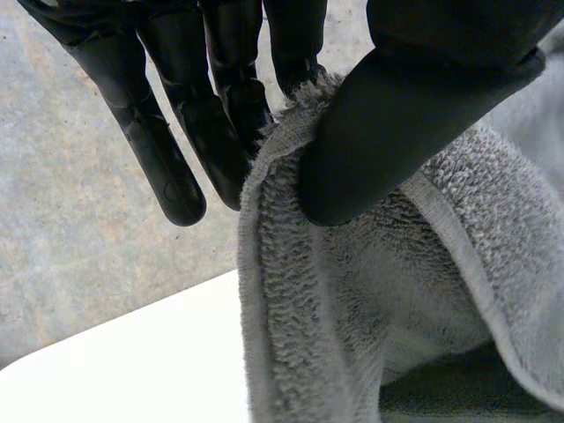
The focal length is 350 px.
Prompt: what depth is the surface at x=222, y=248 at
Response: Somewhere near 66.3 centimetres.

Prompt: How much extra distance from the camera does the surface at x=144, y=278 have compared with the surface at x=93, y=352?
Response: Something like 11.8 centimetres.

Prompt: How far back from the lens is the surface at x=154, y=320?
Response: Roughly 55.7 centimetres from the viewpoint.

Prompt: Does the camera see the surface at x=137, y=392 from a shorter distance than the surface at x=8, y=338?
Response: yes

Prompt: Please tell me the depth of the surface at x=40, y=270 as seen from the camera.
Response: The surface at x=40, y=270 sits about 57.7 centimetres away.

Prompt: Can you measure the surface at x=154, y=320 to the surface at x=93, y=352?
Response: Around 9.4 centimetres, point to point.

